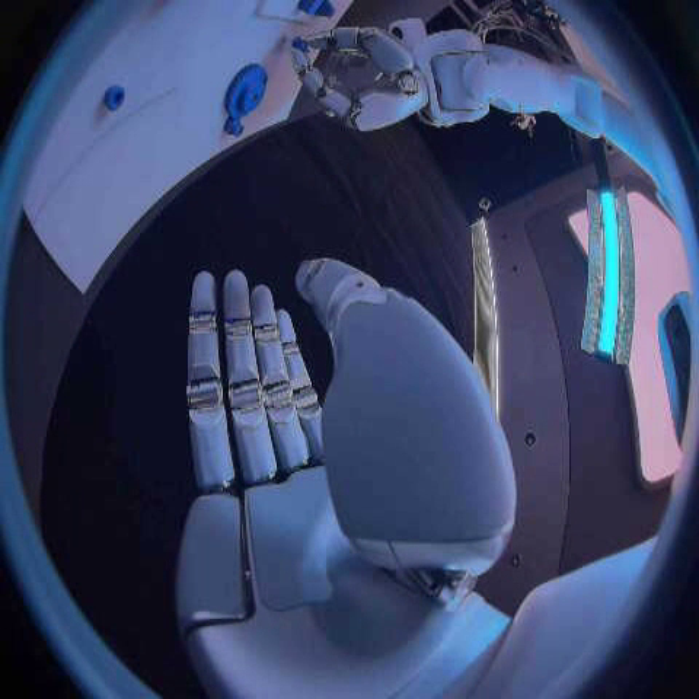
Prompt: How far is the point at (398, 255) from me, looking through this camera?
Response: 1.00 metres

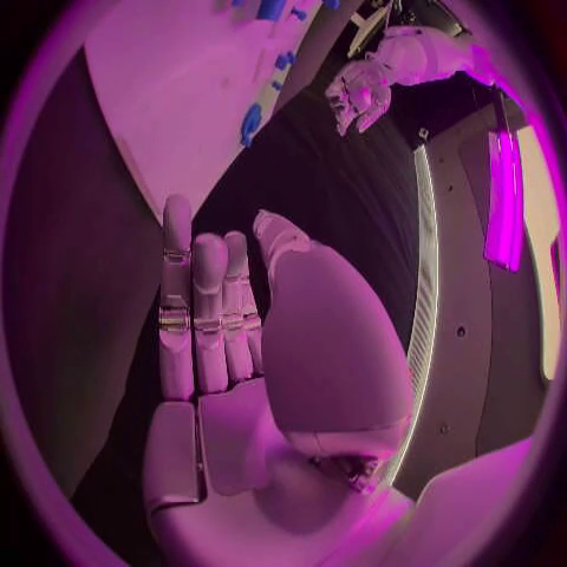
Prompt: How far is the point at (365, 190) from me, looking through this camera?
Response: 1.05 metres

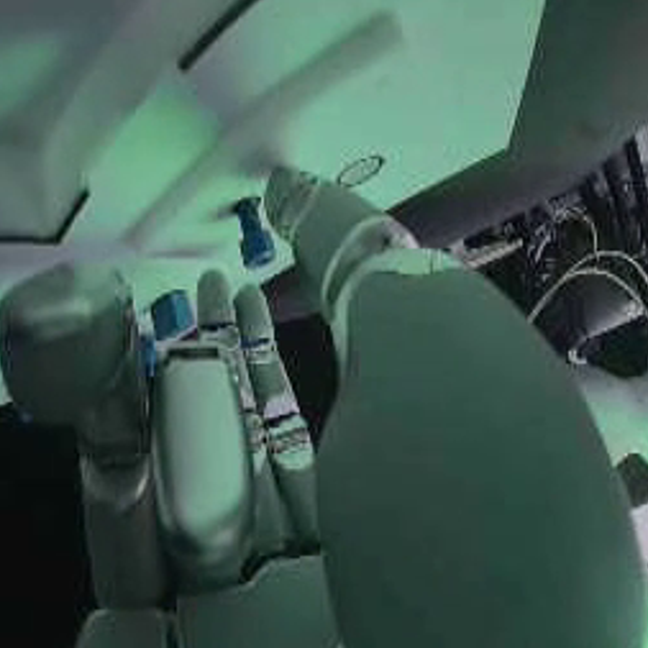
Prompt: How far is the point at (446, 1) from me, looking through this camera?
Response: 0.08 metres

